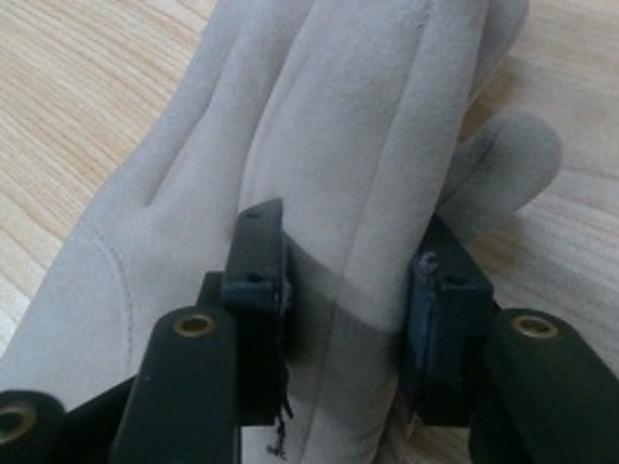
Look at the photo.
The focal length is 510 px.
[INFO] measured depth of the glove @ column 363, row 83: 9 cm
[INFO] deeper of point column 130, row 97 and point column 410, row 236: point column 130, row 97
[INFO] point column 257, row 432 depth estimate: 9 cm
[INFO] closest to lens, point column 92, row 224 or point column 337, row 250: point column 337, row 250
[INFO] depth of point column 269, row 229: 9 cm
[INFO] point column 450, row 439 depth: 10 cm
